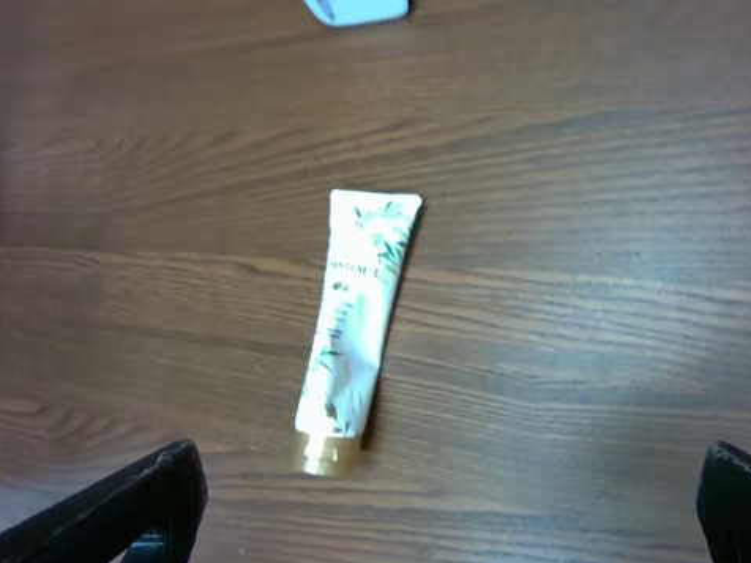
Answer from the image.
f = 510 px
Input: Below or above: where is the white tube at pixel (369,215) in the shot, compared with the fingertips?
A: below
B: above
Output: B
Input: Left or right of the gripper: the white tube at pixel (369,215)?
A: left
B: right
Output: A
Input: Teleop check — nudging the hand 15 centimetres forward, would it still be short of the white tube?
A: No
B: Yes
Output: B
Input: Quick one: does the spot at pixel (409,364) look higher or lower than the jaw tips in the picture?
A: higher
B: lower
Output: A
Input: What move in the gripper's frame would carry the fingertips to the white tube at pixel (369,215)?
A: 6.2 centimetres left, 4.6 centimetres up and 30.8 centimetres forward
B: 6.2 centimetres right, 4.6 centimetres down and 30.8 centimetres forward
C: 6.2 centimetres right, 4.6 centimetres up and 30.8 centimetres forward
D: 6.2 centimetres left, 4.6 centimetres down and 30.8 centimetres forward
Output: D
